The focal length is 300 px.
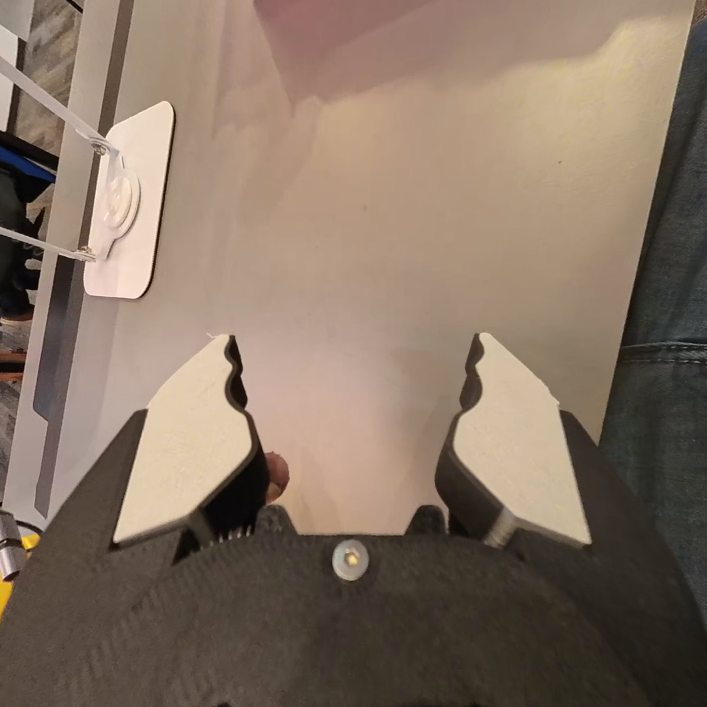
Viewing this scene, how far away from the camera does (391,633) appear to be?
41mm

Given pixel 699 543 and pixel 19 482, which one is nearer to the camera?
pixel 699 543

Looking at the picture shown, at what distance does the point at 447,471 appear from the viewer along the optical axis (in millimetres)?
72

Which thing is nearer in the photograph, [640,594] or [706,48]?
[640,594]

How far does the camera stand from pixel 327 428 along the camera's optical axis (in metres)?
0.209

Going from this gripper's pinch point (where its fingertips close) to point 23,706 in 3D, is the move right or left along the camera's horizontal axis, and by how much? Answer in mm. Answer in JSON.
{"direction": "left", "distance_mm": 44}

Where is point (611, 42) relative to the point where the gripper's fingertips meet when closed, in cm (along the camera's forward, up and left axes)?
(0.2, 14.2, -12.6)

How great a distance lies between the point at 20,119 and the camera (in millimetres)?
2973

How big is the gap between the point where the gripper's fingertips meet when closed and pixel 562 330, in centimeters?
10.4

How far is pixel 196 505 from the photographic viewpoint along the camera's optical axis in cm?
6.0

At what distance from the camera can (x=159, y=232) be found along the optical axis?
33.1 cm

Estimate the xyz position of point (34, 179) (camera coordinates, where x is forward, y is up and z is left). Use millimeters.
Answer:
(1431, 837, 1541)

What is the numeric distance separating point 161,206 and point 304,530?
0.359 m

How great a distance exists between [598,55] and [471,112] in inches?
2.34

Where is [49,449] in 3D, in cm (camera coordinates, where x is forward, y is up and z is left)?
(43.2, -14.0, 44.3)

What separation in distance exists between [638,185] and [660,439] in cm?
12.7

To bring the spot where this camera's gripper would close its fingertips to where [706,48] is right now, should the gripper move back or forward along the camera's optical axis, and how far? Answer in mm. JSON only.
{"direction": "forward", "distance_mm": 25}

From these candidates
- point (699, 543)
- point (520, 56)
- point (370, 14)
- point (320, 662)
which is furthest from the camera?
point (370, 14)

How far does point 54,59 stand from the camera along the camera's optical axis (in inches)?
103.35

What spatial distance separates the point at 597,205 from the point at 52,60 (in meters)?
4.555

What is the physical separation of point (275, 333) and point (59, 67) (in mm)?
4173

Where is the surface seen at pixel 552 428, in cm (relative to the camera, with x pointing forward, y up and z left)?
(7.7, -2.0, -5.2)

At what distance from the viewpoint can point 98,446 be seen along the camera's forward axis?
36.3 cm

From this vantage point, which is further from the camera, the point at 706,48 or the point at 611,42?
the point at 706,48

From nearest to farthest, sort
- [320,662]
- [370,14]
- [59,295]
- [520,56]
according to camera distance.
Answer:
[320,662] < [520,56] < [370,14] < [59,295]

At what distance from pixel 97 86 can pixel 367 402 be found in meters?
0.628

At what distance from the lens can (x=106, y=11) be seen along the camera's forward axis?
1.444ft
